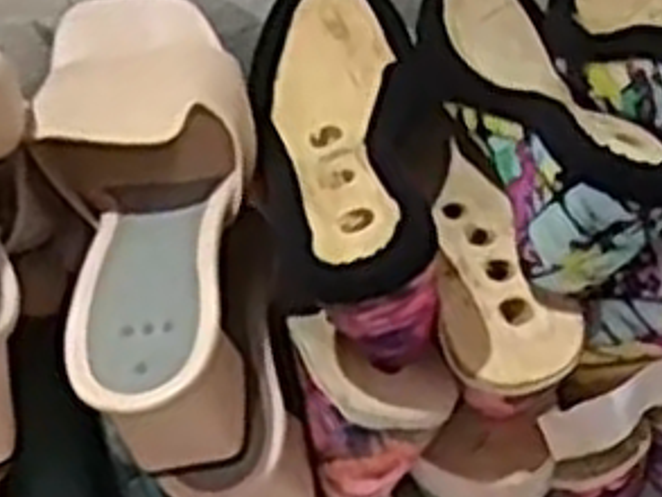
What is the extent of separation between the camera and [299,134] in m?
0.67

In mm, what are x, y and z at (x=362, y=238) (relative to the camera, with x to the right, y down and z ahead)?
(12, -4, 541)

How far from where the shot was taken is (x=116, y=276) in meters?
0.58

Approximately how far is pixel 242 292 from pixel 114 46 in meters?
0.12

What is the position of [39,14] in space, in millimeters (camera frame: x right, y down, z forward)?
(-129, -105, 687)

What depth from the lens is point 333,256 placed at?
1.772 feet

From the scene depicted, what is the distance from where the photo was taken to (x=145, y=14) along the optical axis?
0.67 meters

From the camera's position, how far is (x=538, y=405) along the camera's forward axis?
635 millimetres

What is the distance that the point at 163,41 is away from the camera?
2.134ft

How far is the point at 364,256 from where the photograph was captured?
1.752 feet

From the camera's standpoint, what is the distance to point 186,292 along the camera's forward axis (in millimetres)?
562

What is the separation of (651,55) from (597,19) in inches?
3.93

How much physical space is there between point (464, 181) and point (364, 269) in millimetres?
162

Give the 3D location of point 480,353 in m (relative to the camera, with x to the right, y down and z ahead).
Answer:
(0.061, 0.043, 0.579)

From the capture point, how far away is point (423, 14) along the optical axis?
688 millimetres
